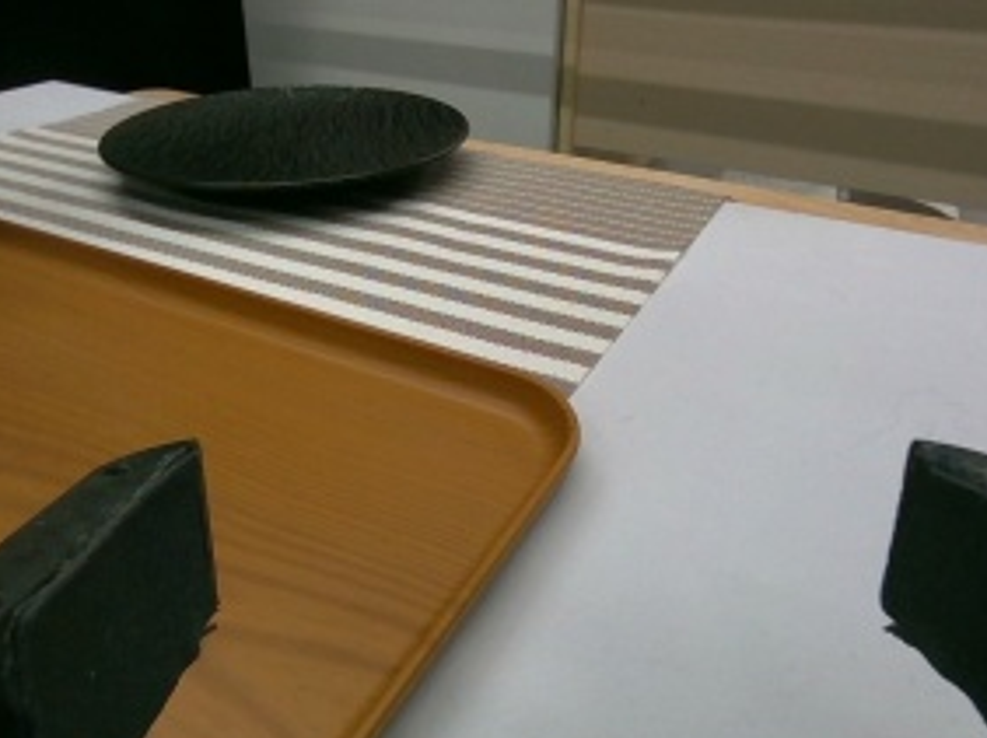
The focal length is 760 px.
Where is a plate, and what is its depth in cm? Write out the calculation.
Location: (253, 141)
Edge pixels: (103, 141), (460, 141)
Size in pixels = 460 - 103 = 357 px
True size ~ 20.0 cm
Depth = focal length * true size / size in pixels = 760 * 20.0 / 357 = 42.6 cm
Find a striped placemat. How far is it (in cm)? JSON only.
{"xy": [502, 260], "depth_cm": 34.5}
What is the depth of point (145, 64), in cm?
131.8
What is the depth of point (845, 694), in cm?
16.4
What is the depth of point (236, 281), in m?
0.323
